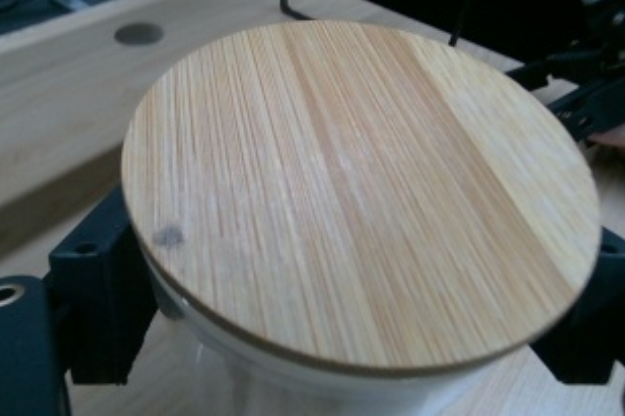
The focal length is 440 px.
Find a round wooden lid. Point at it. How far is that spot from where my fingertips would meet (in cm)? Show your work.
Where the fingertips would meet: pixel (313, 202), depth ≈ 11.4 cm
Round wooden lid: pixel (360, 187), depth ≈ 7.0 cm
Forward = object depth - fingertip depth = 7.0 - 11.4 = -4.4 cm
Right of the fingertips ≈ 0.4 cm
Down from the fingertips ≈ -0.5 cm
Distance = sqrt(forward^2 + right^2 + down^2) = sqrt((-4.4)^2 + 0.4^2 + (-0.5)^2) = 4.4 cm
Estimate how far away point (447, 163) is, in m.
0.075
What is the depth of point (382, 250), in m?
0.062
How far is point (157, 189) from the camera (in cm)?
6.8
